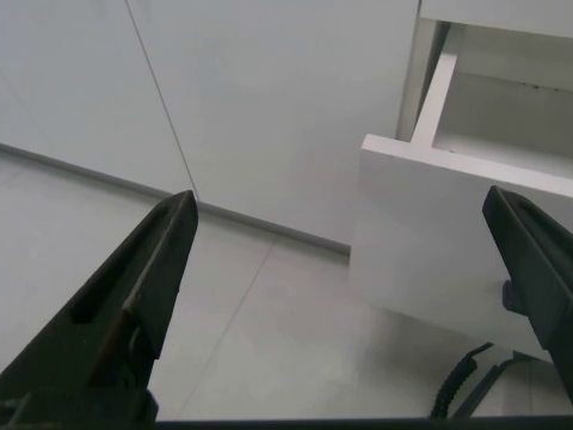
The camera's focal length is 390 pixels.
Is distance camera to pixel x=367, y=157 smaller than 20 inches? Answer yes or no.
yes
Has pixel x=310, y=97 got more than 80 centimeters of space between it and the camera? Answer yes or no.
no
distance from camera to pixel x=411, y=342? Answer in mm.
Somewhere near 687 millimeters.
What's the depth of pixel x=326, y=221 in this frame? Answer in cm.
About 66.9 centimeters.
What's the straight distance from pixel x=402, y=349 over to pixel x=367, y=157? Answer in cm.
They're about 50.3 centimeters apart.
